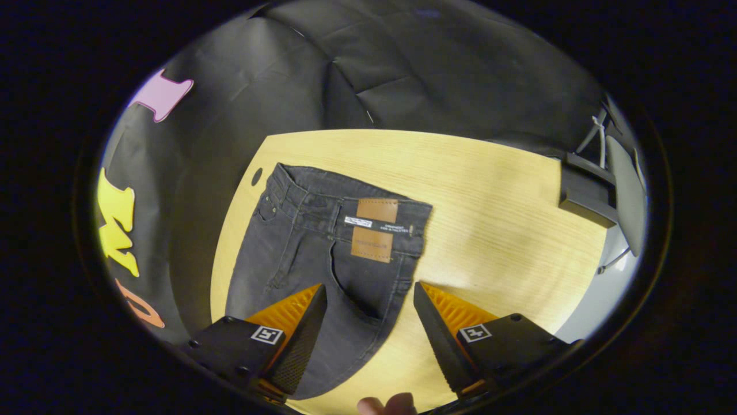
Q: Which is the more faraway one, the waist at (x=345, y=202) or point (x=425, y=315)?
A: the waist at (x=345, y=202)
B: point (x=425, y=315)
A: A: the waist at (x=345, y=202)
Q: Work out which of point (x=428, y=167) and point (x=277, y=325) is closer to the camera.
A: point (x=428, y=167)
B: point (x=277, y=325)
A: B: point (x=277, y=325)
Q: Which sits further from the lens, point (x=307, y=77) or point (x=429, y=88)?
A: point (x=429, y=88)
B: point (x=307, y=77)
A: A: point (x=429, y=88)
Q: Is point (x=369, y=212) less than 40cm away from where the picture was taken?
A: No
B: Yes
A: B: Yes
Q: Distance from point (x=307, y=77) to the waist at (x=345, y=202)?
A: 29.1cm
B: 56.2cm
C: 15.0cm
D: 7.8cm
A: B: 56.2cm
Q: What's the distance from my viewpoint to point (x=338, y=248)?
A: 12.0cm
B: 18.7cm
C: 29.2cm
A: B: 18.7cm
Q: Let me check the distance from point (x=425, y=315) to point (x=338, y=248).
A: 24.5cm
B: 51.8cm
C: 5.5cm
D: 11.6cm
A: D: 11.6cm
